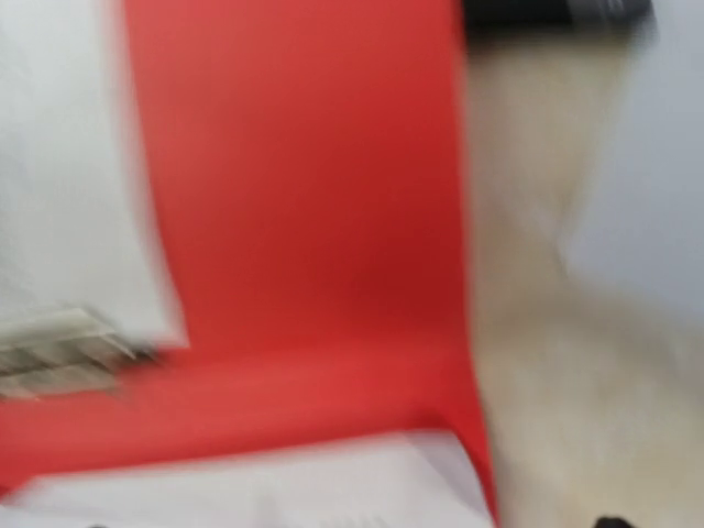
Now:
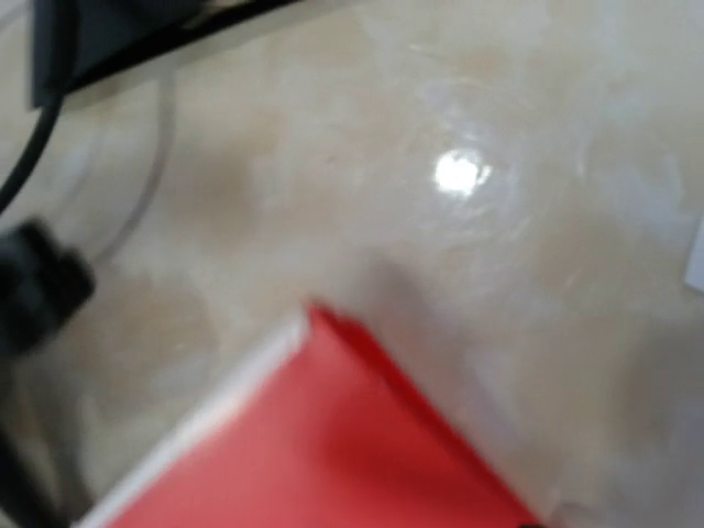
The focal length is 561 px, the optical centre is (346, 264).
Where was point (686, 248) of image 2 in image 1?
[555, 238]
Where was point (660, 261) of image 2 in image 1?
[540, 245]
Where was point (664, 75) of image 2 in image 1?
[548, 133]
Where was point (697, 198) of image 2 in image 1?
[562, 209]
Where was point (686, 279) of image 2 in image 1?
[555, 257]
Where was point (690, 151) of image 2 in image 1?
[559, 180]
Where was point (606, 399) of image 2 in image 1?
[507, 330]
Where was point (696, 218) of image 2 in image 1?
[561, 221]
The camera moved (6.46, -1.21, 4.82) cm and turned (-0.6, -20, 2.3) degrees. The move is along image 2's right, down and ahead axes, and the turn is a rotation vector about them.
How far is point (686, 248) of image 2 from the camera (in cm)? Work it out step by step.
Same point in image 1: (555, 238)
Lens distortion: too large to triangulate
Depth by eye ≈ 11.1 cm
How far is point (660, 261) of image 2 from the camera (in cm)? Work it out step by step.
Same point in image 1: (540, 245)
Lens distortion: too large to triangulate
Depth by eye ≈ 11.4 cm
